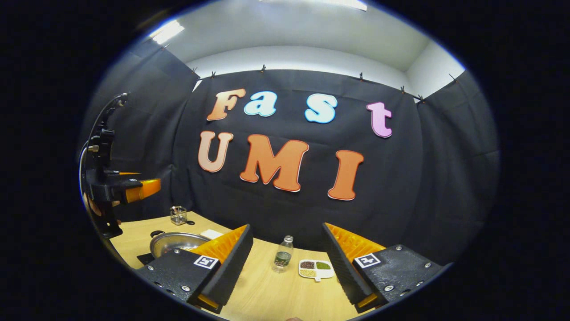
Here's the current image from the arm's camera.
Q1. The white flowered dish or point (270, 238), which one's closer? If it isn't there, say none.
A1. none

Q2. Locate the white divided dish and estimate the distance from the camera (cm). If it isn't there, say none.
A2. (316, 267), 46.0 cm

